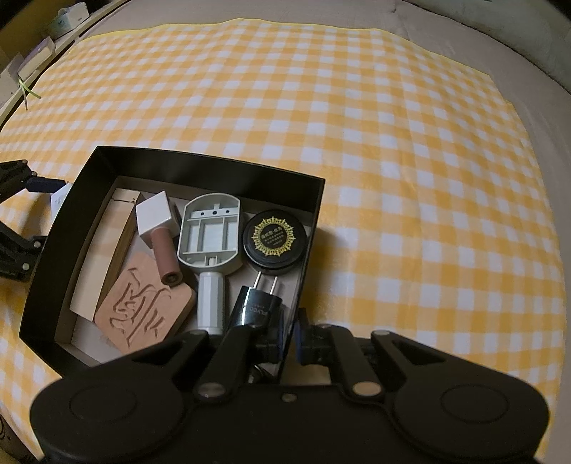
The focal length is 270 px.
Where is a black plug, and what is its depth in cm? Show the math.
Location: (254, 306)
Edge pixels: (237, 297), (273, 311)
Apparent size = √((273 - 237)² + (311 - 297)²) = 39 px
Actual size ≈ 2.7 cm
Depth = focal length × actual size / apparent size = 270 × 2.7 / 39 = 18.7 cm
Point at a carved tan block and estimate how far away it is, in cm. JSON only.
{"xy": [141, 309], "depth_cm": 17.4}
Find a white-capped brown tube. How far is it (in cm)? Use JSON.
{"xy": [163, 248], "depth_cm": 18.1}
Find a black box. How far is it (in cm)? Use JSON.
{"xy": [187, 176], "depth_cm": 19.7}
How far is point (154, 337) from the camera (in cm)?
16.7
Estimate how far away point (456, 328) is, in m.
0.19
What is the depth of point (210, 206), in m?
0.21
